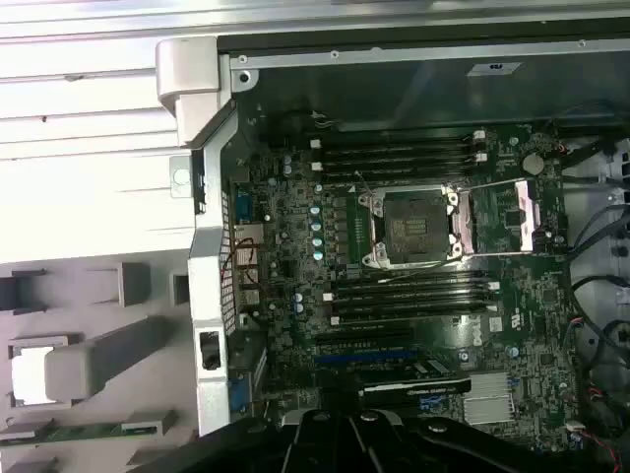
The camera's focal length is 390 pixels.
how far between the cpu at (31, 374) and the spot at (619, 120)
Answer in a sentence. The real-world distance between the cpu at (31, 374) and the spot at (619, 120) is approximately 23.1 inches.
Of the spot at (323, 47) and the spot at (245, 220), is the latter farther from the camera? yes
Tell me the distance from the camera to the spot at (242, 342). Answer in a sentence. Relative to the camera, the spot at (242, 342) sits at a depth of 12.4 inches.
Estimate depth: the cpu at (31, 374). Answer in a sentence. The cpu at (31, 374) appears at a camera distance of 13.5 inches.
